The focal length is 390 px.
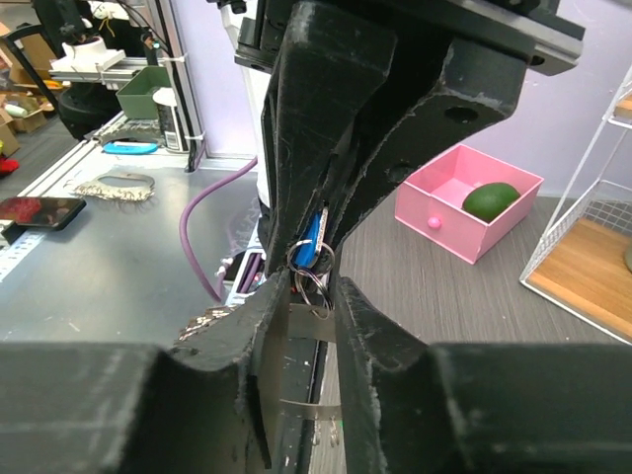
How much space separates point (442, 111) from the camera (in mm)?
92

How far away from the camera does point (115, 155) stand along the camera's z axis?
80.6cm

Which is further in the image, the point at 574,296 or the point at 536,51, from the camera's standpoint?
the point at 574,296

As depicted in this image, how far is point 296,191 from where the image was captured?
132mm

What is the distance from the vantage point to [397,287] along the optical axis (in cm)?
52.8

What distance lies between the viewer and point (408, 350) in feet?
0.25

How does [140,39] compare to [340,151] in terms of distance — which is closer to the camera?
[340,151]

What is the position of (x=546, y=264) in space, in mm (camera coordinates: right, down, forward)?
(320, 39, 536)

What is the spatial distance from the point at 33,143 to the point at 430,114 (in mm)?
3184

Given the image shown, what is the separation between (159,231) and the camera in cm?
62.0

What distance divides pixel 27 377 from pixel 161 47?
73.4cm

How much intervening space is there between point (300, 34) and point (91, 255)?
61.3cm

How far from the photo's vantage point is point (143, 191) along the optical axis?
2.272 ft

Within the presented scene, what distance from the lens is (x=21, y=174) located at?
2.27 m

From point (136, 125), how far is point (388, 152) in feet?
3.08

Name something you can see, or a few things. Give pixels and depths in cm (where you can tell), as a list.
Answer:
- small split rings (316, 280)
- pink box (456, 219): 53.9 cm

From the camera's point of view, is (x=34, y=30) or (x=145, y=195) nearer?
(x=145, y=195)

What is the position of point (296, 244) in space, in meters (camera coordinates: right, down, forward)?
(-0.008, 0.003, 0.150)
